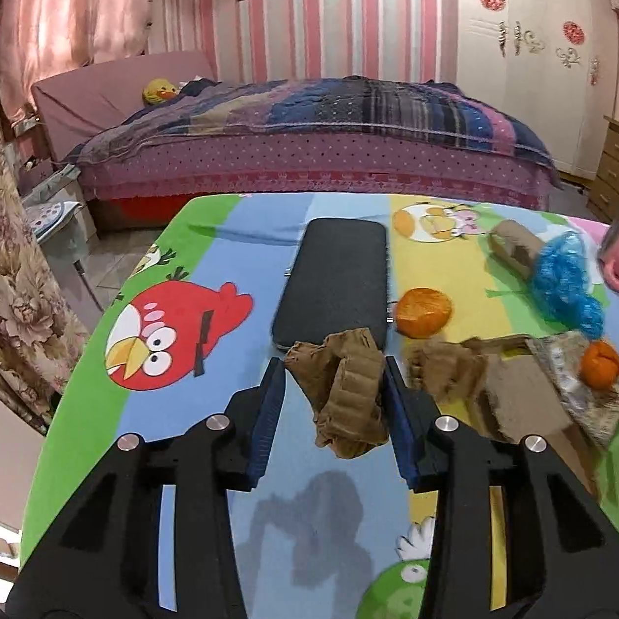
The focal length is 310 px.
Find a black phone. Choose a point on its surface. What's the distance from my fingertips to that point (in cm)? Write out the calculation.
Where the fingertips would meet: at (330, 370), depth ≈ 13.1 cm
Black phone: at (337, 283), depth ≈ 23.5 cm
Ahead = object depth - fingertip depth = 23.5 - 13.1 = 10.4 cm
Right of the fingertips ≈ 0.5 cm
Down from the fingertips ≈ -4.1 cm
Distance = √(ahead² + right² + down²) = √(10.4² + 0.5² + (-4.1)²) = 11.2 cm
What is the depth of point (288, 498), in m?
0.134
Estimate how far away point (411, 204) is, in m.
0.341
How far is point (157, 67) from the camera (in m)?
1.579
